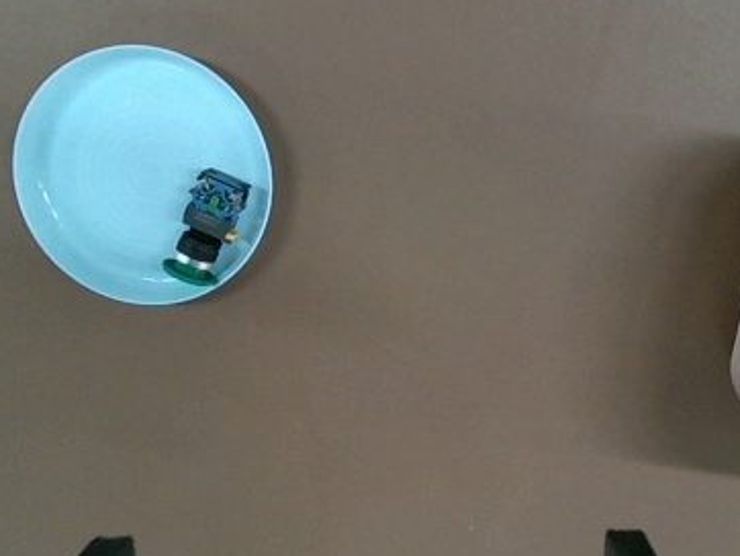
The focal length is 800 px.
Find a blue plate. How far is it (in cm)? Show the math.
Pixel: (125, 123)
Endpoints: (143, 45), (143, 303)
Size in pixels = 303 - 45 = 258 px
Actual size ≈ 18.4 cm
Depth = focal length × actual size / size in pixels = 800 × 18.4 / 258 = 57.1 cm
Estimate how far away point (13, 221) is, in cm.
58.5
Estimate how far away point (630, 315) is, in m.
0.59
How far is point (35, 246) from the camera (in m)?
0.59
